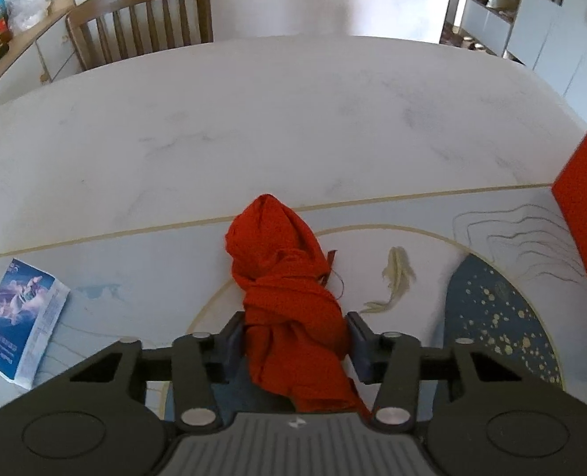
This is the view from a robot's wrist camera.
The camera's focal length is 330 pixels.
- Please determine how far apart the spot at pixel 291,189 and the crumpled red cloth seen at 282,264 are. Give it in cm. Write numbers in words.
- ten centimetres
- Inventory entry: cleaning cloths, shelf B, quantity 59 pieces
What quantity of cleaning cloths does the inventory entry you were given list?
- 59 pieces
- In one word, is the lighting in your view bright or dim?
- Dim
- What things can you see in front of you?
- I can see a crumpled red cloth, a blue and white packet, part of a red object, a patterned surface, a wooden chair back and black gripper parts.
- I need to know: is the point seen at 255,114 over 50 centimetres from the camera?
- no
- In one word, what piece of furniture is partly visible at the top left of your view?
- Chair
